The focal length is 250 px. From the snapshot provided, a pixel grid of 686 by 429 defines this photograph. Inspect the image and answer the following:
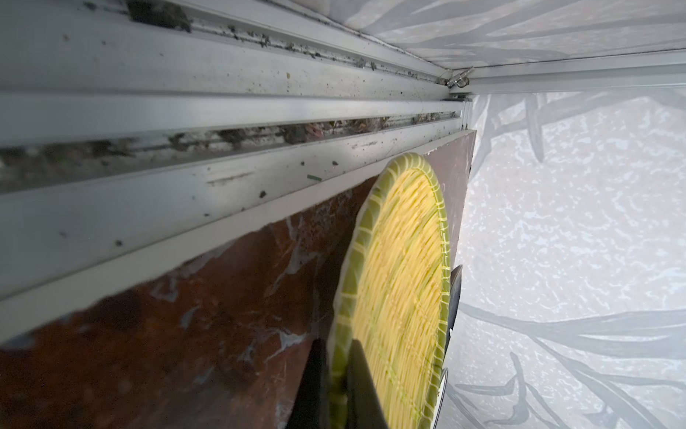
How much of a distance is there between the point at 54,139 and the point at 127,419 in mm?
64

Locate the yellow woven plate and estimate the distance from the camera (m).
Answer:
[402,298], 0.165 m

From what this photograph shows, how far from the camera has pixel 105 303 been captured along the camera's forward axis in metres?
0.053

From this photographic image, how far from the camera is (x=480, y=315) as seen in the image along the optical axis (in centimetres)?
50.2

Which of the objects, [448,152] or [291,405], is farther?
[448,152]

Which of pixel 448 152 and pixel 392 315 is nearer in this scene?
pixel 392 315

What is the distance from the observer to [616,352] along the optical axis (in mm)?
393

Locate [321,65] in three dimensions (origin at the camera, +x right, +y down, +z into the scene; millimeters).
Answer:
(-13, -85, 151)

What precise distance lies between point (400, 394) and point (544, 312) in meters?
0.416

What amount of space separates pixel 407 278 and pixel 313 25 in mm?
155

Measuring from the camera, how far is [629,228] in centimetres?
34.1

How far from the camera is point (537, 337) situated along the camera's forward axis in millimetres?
453

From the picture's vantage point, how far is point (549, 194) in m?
0.380

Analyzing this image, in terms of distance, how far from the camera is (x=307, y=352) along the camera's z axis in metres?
0.121

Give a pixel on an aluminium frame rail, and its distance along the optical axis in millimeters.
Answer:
(218,184), 84 millimeters

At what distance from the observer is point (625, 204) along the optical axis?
336mm

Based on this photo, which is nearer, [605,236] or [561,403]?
[605,236]

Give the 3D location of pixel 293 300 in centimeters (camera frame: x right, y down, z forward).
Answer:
(-2.1, 3.3, 10.4)

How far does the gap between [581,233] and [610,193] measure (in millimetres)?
62
